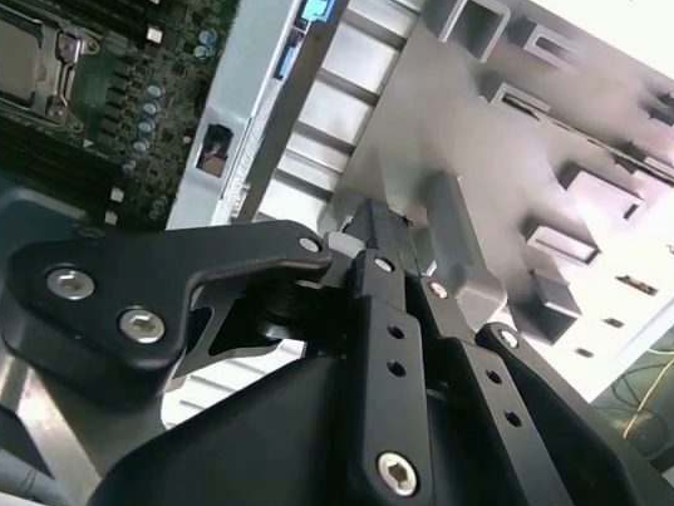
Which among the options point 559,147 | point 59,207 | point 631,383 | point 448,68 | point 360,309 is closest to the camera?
point 360,309

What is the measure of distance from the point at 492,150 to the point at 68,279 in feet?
1.029

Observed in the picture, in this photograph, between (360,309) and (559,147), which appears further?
(559,147)

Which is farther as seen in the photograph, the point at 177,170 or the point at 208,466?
the point at 177,170

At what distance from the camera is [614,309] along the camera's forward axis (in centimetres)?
41.7

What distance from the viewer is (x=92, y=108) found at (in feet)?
1.081

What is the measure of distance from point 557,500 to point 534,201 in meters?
0.319

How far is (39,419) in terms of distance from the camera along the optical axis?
72 millimetres

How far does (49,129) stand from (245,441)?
0.345 m

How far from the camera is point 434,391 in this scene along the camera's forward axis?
101mm

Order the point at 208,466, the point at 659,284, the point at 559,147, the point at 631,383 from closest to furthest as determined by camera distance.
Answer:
the point at 208,466 < the point at 559,147 < the point at 659,284 < the point at 631,383

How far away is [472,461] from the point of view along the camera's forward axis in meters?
0.081

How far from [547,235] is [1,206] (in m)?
0.388

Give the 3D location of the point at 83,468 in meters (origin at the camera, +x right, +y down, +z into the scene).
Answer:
(-0.033, 0.029, 0.065)

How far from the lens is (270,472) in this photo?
6.5 cm

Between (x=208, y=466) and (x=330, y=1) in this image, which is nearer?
(x=208, y=466)

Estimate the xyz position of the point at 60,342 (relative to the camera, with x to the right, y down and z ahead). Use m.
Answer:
(-0.038, 0.012, 0.068)

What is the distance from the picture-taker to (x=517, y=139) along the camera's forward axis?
337 mm

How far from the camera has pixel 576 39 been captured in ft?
0.990

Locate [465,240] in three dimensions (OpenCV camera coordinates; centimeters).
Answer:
(7.1, -0.7, 27.4)

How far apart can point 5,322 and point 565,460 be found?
0.103 meters

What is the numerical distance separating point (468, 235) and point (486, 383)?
0.197m

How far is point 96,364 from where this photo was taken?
0.068 meters
